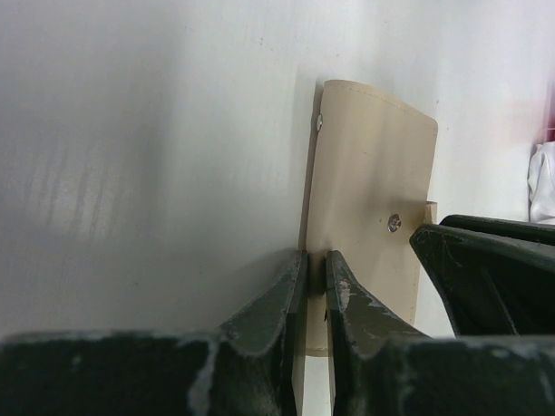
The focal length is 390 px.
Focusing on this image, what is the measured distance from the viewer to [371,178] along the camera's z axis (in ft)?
0.51

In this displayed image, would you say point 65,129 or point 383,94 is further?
point 383,94

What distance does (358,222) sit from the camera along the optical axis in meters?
0.15

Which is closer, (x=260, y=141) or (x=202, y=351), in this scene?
(x=202, y=351)

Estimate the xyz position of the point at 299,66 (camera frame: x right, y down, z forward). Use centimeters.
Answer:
(0.9, -5.2, 14.5)

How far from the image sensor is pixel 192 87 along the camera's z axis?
116 mm

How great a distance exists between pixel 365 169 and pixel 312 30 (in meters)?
0.06

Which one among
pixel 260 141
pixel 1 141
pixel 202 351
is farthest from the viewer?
pixel 260 141

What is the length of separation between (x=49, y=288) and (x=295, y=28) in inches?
4.43

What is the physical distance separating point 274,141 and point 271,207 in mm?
23

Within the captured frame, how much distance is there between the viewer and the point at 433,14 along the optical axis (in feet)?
0.70

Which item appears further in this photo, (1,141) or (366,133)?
(366,133)

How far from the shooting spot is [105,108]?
0.10 m

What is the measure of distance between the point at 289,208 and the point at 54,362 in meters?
0.12

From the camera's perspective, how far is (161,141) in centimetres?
11.1

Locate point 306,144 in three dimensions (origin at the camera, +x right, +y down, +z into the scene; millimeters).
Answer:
(11, -24, 149)

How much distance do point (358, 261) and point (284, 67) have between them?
0.262 feet

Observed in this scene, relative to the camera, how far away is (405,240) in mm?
175

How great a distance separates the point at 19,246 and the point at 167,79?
5.5cm

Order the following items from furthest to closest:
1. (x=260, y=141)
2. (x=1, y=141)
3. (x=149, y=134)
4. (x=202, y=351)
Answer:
(x=260, y=141) → (x=149, y=134) → (x=1, y=141) → (x=202, y=351)

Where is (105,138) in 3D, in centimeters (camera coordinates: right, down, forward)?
(-4.2, -1.7, 10.1)

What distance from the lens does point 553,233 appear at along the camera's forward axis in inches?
4.83

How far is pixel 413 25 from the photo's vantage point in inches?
7.83
